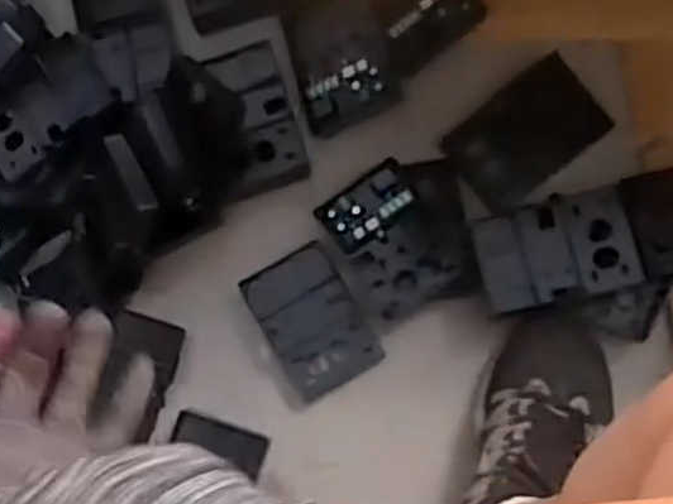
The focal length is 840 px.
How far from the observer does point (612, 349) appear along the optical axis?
0.760 metres

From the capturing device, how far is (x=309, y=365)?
0.759 meters

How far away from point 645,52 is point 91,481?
644 millimetres

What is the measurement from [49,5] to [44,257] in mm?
284

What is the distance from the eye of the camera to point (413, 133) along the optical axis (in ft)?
2.633

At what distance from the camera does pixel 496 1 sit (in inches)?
30.91

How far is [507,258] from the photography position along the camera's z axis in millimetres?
730

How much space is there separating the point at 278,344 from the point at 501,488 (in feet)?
0.765

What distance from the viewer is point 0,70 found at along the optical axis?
0.724 metres

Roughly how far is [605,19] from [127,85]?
0.419 meters

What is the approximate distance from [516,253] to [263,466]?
0.288m

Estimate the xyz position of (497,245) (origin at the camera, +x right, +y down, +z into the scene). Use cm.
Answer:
(13.3, -0.3, 73.7)

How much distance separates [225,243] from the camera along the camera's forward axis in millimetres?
793

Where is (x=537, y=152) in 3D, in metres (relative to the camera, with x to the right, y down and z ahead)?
(0.174, -0.086, 0.790)

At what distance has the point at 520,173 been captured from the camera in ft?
2.616

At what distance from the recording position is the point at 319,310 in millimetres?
764

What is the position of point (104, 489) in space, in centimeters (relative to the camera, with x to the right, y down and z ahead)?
(-8.6, 8.8, 29.7)
